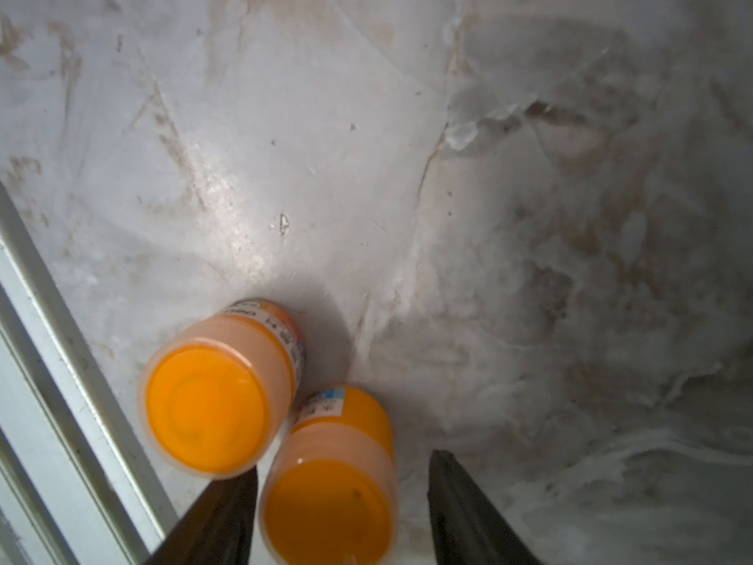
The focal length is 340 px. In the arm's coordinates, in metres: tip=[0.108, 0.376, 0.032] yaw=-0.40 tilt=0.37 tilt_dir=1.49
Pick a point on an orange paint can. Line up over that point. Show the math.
Orange paint can: at (329, 509)
Spot straight below the gripper: (345, 469)
Offset right in the image ≈ -0.001 m
Offset up in the image ≈ 0.003 m
Image right, in the arm's axes = (cos(yaw), sin(yaw)) = (cos(-0.40), sin(-0.40)) = (0.921, -0.389)
Image up, in the arm's axes = (-sin(yaw), cos(yaw)) = (0.389, 0.921)
Move = offset right · image right + offset up · image up = -0.001 · (0.921, -0.389) + 0.003 · (0.389, 0.921) = (0.000, 0.003) m
Goal = tip + move = (0.108, 0.376) + (0.000, 0.003) = (0.108, 0.379) m
Distance to move = √(0.000² + 0.003²) = 0.003 m
Lined up before moving (within 0.02 m)? 0.003 < 0.02, so yes
